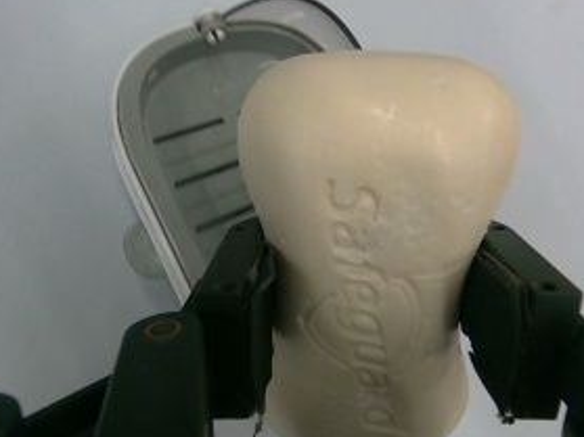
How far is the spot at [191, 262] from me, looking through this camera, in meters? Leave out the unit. 0.144
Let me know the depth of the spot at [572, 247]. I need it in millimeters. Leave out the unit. 210
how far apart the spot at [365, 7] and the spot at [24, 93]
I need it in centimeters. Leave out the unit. 15.2
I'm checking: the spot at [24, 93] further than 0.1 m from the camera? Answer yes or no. yes
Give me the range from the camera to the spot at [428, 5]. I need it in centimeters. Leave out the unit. 21.6
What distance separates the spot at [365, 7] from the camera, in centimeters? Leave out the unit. 21.3
